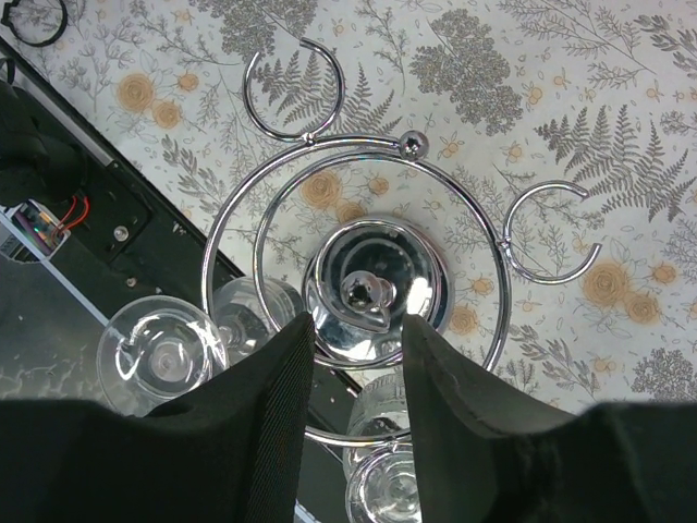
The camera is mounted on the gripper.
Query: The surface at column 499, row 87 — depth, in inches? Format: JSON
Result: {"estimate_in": 17.9}
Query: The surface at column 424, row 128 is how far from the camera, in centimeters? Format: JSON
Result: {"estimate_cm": 46.1}
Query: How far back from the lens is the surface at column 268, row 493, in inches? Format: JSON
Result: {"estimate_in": 3.1}
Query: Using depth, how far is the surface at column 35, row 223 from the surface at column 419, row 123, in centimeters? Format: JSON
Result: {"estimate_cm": 40.8}
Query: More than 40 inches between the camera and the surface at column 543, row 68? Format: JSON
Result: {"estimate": false}
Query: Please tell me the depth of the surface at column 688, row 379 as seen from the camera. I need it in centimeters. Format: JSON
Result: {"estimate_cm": 43.6}
